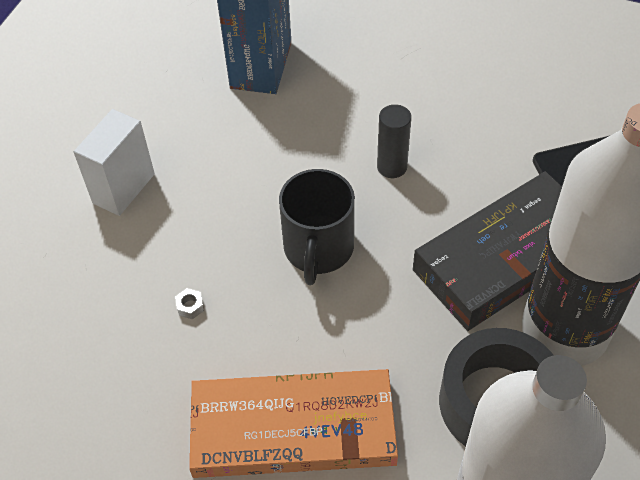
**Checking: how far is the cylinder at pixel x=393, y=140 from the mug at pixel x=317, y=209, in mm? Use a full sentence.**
Between the cylinder at pixel x=393, y=140 and the mug at pixel x=317, y=209, the distance is 110 millimetres.

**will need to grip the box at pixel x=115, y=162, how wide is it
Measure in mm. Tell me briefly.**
The box at pixel x=115, y=162 has a width of 91 millimetres.

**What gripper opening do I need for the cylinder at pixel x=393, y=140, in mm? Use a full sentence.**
The span of the cylinder at pixel x=393, y=140 from edge to edge is 32 millimetres.

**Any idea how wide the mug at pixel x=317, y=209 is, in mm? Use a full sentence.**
To fit around the mug at pixel x=317, y=209, the fingers should spread 73 millimetres.

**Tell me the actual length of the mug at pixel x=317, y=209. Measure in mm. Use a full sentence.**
In the real world, the longest dimension of the mug at pixel x=317, y=209 is about 112 millimetres.

